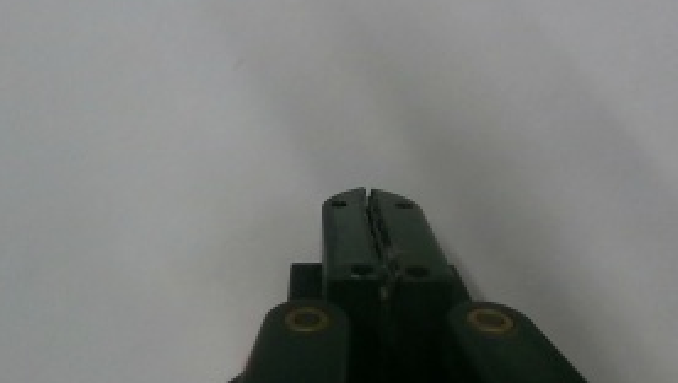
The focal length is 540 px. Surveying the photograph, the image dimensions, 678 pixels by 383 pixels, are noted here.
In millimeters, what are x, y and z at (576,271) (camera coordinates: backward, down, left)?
(-122, 18, -53)

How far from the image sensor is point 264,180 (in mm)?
125

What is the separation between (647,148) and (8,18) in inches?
6.47

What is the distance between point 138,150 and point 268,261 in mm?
42

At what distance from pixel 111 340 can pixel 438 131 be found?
8.9 centimetres

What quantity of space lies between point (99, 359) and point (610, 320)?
0.366ft

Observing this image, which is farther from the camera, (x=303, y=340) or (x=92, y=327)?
(x=92, y=327)

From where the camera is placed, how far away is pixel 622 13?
14.3 centimetres

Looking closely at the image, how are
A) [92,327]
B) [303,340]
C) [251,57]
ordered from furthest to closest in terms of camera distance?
[251,57], [92,327], [303,340]

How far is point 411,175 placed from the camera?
0.418 feet

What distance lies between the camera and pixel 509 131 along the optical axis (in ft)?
0.43

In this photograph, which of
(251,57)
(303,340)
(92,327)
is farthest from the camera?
(251,57)

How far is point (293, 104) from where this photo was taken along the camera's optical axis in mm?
132

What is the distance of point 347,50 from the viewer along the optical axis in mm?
137

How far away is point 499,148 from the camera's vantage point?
130 millimetres

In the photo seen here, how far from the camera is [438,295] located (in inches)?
2.99

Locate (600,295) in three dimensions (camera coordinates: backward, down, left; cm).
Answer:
(-12.0, 2.3, -5.8)

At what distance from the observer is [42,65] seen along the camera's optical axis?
132 millimetres

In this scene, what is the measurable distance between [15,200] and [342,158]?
0.08 m

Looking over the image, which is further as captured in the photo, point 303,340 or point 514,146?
point 514,146

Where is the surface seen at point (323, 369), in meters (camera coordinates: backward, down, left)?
(-0.062, 0.021, 0.002)

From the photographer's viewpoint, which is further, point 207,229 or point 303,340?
point 207,229

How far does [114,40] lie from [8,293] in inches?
2.63
